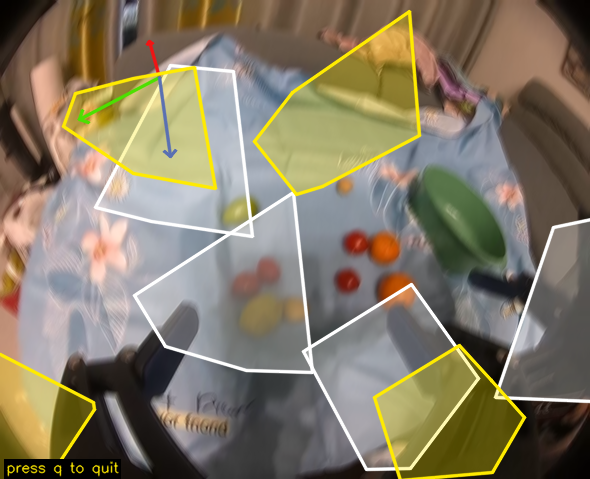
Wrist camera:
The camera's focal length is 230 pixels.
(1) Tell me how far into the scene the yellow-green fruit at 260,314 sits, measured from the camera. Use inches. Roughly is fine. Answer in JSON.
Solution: {"answer_in": 8}
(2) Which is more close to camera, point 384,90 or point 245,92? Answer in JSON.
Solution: {"answer": "point 245,92"}
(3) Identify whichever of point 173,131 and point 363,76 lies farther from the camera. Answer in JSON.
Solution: {"answer": "point 363,76"}
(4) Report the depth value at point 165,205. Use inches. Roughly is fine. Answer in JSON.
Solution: {"answer_in": 10}
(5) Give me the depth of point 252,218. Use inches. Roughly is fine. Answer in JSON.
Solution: {"answer_in": 11}
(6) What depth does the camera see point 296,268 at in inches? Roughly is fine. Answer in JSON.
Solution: {"answer_in": 10}
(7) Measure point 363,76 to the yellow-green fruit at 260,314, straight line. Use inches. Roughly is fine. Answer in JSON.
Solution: {"answer_in": 27}
